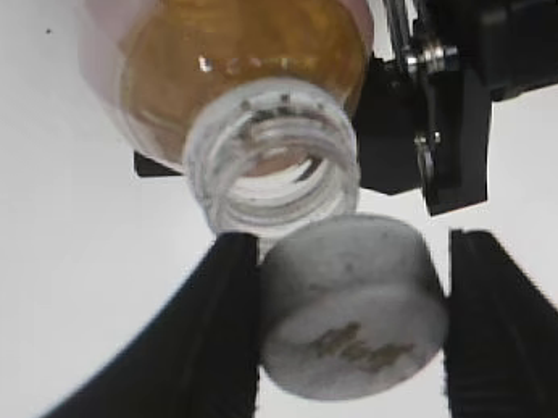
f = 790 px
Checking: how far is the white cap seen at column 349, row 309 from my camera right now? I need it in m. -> Maybe 0.105 m.
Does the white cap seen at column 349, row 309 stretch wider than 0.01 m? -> yes
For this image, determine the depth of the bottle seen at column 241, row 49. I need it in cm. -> Around 13.6 cm.
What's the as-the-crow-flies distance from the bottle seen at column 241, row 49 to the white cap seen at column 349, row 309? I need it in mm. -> roughly 52 mm
